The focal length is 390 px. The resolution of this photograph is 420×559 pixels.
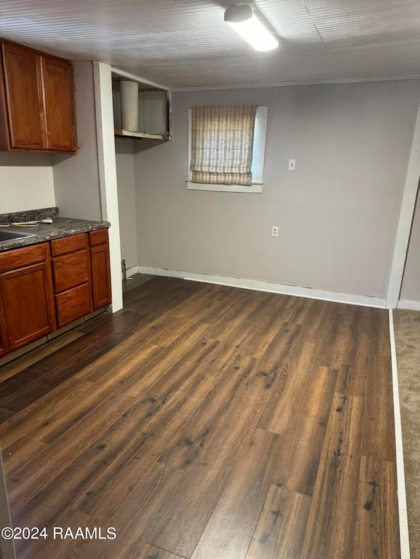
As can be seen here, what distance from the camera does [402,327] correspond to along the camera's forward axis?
356 centimetres

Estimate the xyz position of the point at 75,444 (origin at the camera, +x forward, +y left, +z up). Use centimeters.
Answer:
(203, 70, -87)

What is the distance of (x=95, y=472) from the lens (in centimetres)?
186

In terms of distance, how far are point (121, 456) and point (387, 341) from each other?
2375 millimetres

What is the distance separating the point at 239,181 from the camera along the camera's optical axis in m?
4.32

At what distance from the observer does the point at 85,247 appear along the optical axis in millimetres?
3295

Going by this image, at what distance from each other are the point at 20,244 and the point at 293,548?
2.38 metres

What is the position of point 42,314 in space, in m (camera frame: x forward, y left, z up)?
(2.95, 1.27, -0.26)

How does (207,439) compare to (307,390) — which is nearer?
(207,439)

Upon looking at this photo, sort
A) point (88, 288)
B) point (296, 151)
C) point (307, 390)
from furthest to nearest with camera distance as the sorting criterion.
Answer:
point (296, 151) > point (88, 288) > point (307, 390)

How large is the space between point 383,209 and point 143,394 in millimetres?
2924

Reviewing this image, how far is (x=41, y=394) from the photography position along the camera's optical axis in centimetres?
245

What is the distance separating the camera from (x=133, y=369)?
276 cm

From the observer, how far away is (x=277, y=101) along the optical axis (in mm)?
4004

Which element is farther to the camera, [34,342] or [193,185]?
[193,185]

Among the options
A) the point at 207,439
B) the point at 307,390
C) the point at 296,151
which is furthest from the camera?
the point at 296,151

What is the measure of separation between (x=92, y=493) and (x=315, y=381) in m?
1.57

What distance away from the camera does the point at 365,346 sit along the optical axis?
3.18m

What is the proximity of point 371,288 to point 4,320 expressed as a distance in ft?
11.2

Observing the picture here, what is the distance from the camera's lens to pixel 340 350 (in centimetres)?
310

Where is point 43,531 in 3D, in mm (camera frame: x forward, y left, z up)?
(1569, 673, -1020)

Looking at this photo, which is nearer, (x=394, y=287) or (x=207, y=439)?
(x=207, y=439)

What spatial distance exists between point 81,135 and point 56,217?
0.80 metres
